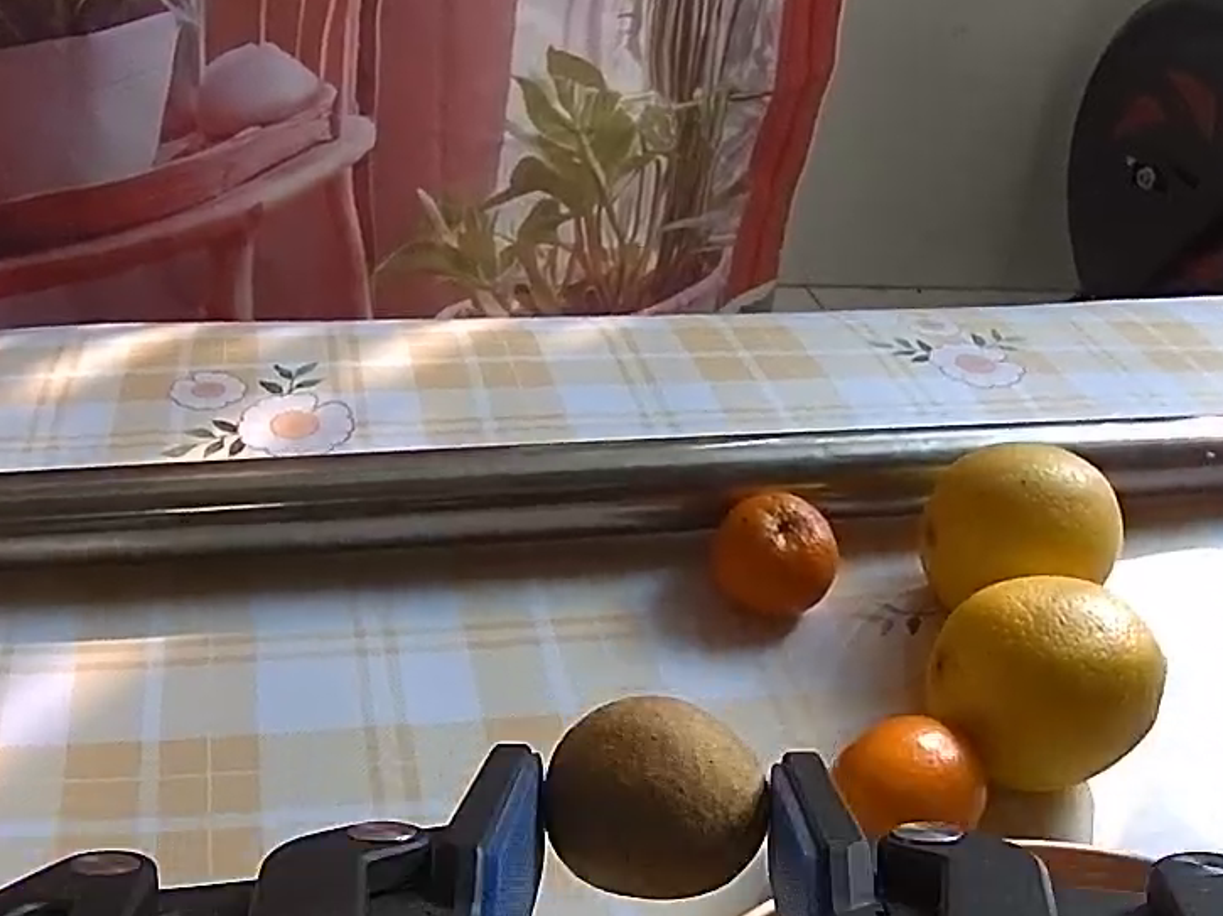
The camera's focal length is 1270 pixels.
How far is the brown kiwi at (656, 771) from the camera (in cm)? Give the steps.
Real size ≈ 2.4 cm
Edge pixels: (656, 697), (656, 899)
Size in the image = 899 − 697 = 202 px
Depth = focal length × real size / size in the image = 1270 × 2.4 / 202 = 15.1 cm
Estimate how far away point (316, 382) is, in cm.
42.8
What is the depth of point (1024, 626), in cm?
28.6
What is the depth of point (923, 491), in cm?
38.3
